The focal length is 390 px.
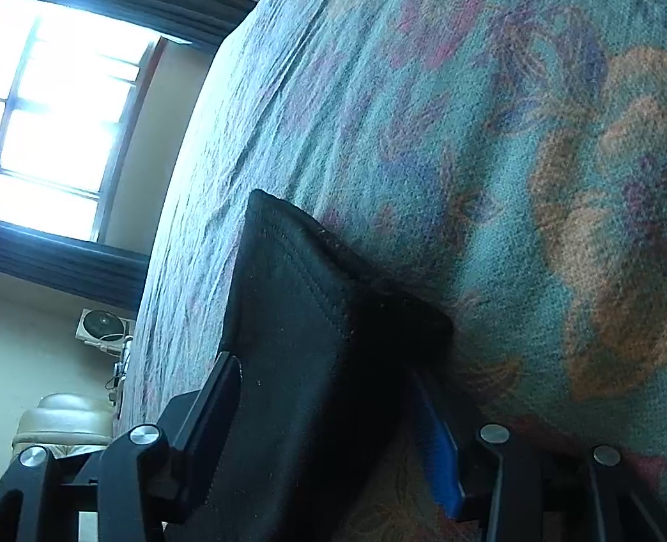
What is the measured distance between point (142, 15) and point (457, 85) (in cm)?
318.4

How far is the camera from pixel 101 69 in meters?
2.54

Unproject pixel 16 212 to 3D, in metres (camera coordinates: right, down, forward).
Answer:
(-2.800, -0.508, 2.629)

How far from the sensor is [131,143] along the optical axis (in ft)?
9.23

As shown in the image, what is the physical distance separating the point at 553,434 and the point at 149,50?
3.50m

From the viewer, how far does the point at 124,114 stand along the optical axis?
2745 millimetres

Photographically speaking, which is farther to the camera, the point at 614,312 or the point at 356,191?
the point at 356,191

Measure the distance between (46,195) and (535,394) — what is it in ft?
12.20

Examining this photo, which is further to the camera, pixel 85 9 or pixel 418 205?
pixel 85 9

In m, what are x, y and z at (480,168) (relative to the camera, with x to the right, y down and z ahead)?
(0.053, -0.037, 0.132)

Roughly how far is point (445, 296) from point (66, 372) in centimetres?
311.8

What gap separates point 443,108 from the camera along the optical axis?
0.15 m

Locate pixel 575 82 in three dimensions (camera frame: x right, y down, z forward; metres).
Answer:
(0.078, -0.060, 0.098)

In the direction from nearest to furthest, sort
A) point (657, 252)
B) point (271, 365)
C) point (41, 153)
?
point (657, 252), point (271, 365), point (41, 153)

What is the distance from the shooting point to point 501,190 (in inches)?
4.78

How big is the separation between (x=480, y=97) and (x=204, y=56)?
3.31m

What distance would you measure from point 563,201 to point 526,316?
1.40 inches

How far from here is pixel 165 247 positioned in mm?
960

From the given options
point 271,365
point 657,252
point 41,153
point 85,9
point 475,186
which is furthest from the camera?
point 41,153

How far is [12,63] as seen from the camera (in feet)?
7.10

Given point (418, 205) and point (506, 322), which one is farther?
point (418, 205)

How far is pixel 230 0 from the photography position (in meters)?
2.47

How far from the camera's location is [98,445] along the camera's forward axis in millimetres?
1590
